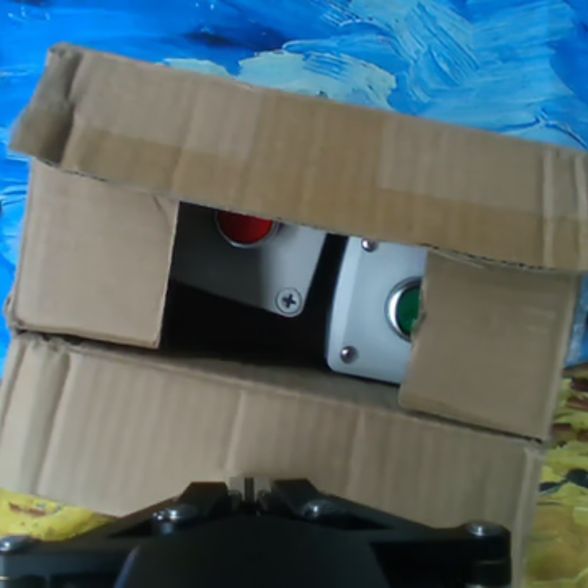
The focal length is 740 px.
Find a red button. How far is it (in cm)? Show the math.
Position in the image: (244, 227)
Edges: (217, 226), (268, 235)
Size in pixels = √((268 - 217)² + (235 - 226)²) = 52 px
Real size ≈ 2.3 cm
Depth = focal length · real size / size in pixels = 740 · 2.3 / 52 = 32.7 cm
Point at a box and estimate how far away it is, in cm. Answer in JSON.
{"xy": [283, 311], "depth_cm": 32.8}
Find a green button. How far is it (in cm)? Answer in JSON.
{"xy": [405, 306], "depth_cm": 32.7}
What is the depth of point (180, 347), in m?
0.310
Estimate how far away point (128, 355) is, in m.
0.275
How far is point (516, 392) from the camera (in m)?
0.275
